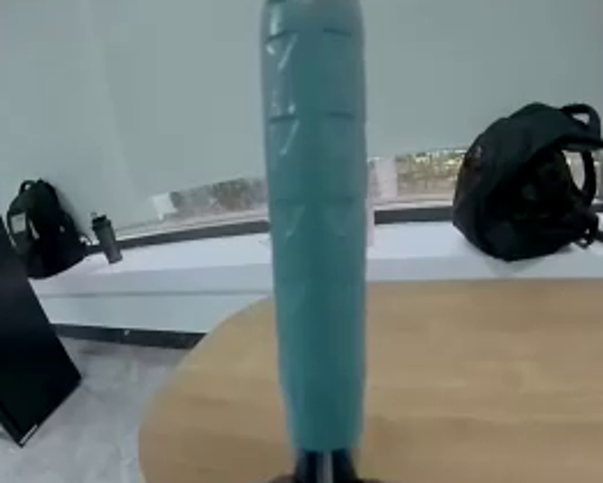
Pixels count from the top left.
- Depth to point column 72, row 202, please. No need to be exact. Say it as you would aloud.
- one thousand six hundred thirty-three millimetres
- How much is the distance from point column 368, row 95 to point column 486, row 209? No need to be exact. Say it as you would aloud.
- four hundred ninety-two millimetres
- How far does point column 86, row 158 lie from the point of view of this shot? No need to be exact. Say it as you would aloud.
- one thousand four hundred eighty-four millimetres
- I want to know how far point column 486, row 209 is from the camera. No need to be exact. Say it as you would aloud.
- seven hundred thirty-nine millimetres
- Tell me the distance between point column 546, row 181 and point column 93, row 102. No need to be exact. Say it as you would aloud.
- one thousand six hundred twelve millimetres
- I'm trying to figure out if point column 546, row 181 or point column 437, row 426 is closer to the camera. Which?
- point column 437, row 426
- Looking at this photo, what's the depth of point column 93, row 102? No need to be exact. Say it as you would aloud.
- one thousand three hundred fifty-five millimetres
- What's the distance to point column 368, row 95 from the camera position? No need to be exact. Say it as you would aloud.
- one thousand five millimetres
